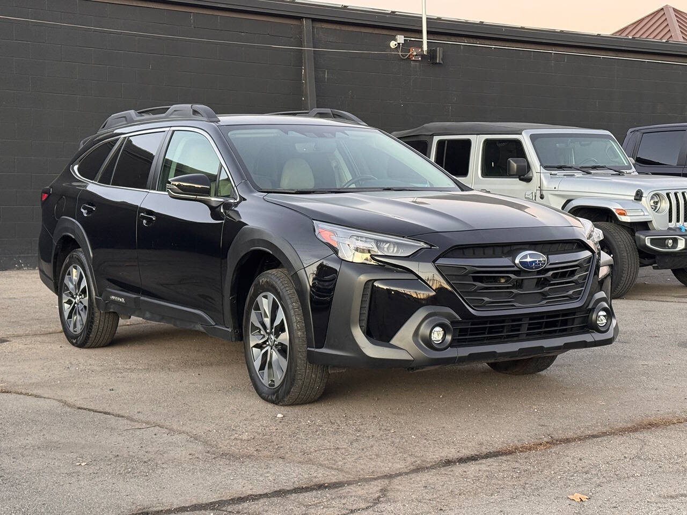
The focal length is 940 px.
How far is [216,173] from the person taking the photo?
6078mm

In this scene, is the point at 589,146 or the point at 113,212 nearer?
the point at 113,212

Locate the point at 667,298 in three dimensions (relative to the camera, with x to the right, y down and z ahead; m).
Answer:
(3.59, 0.45, 10.38)

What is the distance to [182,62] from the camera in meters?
14.8

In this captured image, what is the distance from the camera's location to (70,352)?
7.37 m

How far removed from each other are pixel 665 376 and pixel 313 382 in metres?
2.52

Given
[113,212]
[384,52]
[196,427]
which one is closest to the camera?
[196,427]

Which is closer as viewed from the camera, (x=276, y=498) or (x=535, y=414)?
(x=276, y=498)

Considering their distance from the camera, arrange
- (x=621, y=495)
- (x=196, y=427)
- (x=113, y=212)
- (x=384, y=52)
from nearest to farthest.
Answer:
1. (x=621, y=495)
2. (x=196, y=427)
3. (x=113, y=212)
4. (x=384, y=52)

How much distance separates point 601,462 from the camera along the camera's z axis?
4398 mm

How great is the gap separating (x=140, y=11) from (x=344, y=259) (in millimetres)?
10651

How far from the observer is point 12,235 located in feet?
44.7

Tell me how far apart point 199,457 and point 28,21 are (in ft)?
34.9

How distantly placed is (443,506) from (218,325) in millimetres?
2455

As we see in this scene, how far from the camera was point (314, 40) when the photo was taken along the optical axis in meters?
16.0

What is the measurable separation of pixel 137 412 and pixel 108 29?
32.8 ft

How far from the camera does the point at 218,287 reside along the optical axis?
5.82 metres

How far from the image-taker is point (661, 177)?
10.8 meters

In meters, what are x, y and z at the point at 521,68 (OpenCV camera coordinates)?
(3.43, -3.64, 18.02)

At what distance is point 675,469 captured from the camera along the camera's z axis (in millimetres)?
4285

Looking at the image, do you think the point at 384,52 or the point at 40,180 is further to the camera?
the point at 384,52

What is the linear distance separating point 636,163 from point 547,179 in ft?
9.50

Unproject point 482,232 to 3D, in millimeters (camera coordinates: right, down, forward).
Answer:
(749, -135, 5055)
